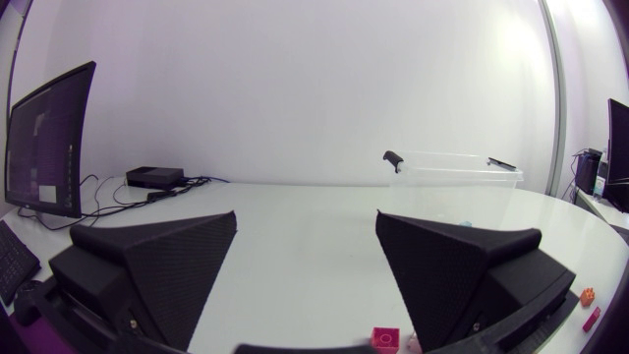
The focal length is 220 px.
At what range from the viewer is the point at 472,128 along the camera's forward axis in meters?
0.736

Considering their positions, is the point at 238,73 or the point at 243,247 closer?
the point at 243,247

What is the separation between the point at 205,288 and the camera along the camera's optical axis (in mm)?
69

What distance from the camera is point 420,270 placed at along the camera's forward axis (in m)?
0.063

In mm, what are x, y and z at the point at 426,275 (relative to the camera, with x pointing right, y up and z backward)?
(41, -39, -60)

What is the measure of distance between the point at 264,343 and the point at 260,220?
0.340m

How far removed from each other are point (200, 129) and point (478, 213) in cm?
89.7

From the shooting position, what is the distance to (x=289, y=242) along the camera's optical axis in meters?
0.432

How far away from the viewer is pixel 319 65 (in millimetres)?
725

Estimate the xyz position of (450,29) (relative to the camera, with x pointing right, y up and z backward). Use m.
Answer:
(0.596, 0.540, -0.652)

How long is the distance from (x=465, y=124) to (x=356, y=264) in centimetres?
75.6

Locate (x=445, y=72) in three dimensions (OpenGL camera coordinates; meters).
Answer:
(0.548, 0.344, -0.696)

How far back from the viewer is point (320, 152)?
791 millimetres

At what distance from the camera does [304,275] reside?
328 millimetres

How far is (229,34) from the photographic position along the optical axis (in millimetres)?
709

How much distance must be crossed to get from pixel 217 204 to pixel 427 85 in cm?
83.0

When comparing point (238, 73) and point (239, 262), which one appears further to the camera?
point (238, 73)

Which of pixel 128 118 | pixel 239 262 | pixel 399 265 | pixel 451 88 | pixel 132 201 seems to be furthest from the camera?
pixel 128 118

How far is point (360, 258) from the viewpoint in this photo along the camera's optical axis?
1.231ft

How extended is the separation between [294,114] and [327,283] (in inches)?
22.95

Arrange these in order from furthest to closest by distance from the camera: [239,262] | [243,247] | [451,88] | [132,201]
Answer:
[451,88]
[132,201]
[243,247]
[239,262]

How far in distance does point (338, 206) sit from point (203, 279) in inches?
22.50

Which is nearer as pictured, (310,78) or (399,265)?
(399,265)
